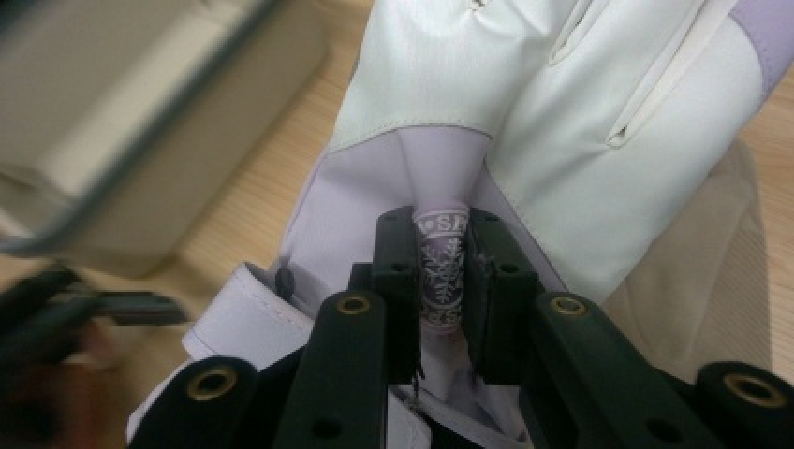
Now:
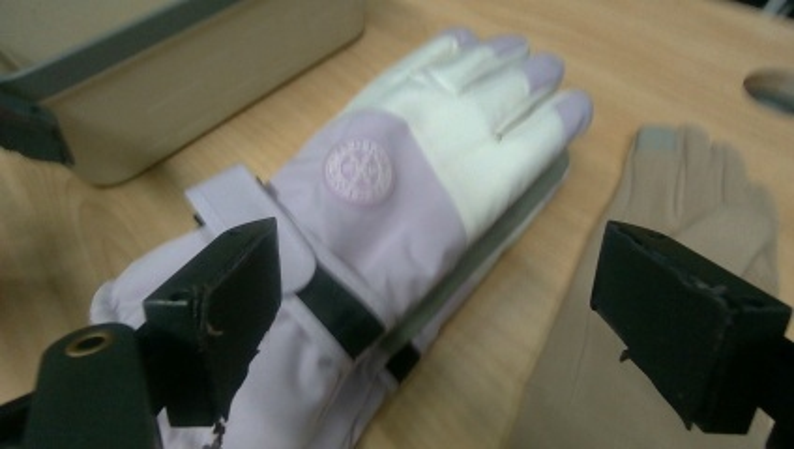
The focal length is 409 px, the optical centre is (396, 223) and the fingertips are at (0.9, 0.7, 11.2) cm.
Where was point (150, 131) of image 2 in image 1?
[168, 218]
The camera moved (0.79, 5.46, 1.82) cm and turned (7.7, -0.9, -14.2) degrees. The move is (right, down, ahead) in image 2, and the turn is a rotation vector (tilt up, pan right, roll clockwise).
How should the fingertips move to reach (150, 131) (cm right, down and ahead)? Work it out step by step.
In image 1: (168, 218)
Lens distortion: small
With the camera's turn undone = (168, 218) rotated by (-7.7, 0.9, 14.2) degrees = (178, 218)
Parallax in y = 218 - 131 = 87 px
Pixels from centre = 218 - 223 = -5 px
Depth = (focal length × move down - pixels from centre × move ahead) / parallax = (409 × 5.46 - (-5) × 1.82) / 87 = (2233.14 - (-9.1)) / 87 = 2242.24 / 87 = 25.8 cm
Right of the camera ≈ -15.7 cm
Down from the camera ≈ -5.9 cm
From the fingertips = (right, down, depth) - fingertips = (-15.7, -5.9, 25.8) - (0.9, 0.7, 11.2) = (-16.6, -6.6, 14.6) cm
Is that point where the fingertips would close? no
